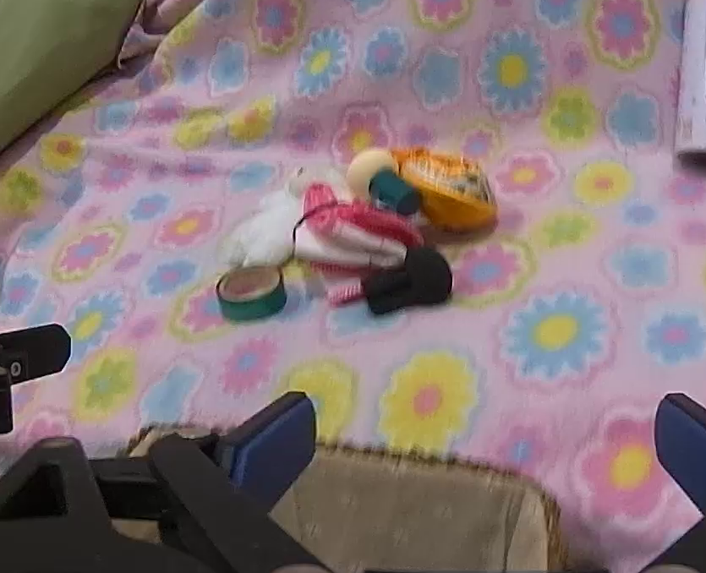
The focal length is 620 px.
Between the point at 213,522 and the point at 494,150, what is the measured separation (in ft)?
1.661

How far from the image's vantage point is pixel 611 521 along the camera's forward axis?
0.869ft

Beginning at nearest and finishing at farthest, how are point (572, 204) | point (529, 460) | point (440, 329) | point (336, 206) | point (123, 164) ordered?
point (529, 460), point (440, 329), point (336, 206), point (572, 204), point (123, 164)

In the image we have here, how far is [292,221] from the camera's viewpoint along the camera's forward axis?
46.7 centimetres

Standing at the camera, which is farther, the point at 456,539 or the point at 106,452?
the point at 106,452

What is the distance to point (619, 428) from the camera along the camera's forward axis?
0.292 metres

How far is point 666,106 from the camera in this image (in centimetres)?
47.6

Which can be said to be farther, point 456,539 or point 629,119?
point 629,119

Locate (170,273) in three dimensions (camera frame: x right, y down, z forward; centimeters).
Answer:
(-14.4, -0.9, 48.5)

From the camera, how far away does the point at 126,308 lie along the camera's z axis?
45.8 cm

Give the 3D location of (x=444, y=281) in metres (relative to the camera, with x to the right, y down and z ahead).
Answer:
(0.056, -0.003, 0.389)

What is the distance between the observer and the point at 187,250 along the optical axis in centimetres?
50.8

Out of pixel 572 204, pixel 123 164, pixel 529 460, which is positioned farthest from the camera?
pixel 123 164

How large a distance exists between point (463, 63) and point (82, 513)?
1.748 ft

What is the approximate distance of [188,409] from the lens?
1.216 feet

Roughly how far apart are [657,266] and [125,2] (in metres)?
0.647

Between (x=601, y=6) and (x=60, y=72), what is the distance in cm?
55.0

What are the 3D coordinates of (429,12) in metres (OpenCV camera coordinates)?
(0.062, -0.248, 0.536)

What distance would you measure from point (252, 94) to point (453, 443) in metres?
0.445

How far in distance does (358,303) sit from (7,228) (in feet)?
1.262

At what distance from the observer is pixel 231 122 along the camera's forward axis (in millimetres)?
615

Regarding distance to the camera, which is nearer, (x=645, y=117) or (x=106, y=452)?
(x=106, y=452)

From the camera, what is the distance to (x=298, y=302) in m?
0.430
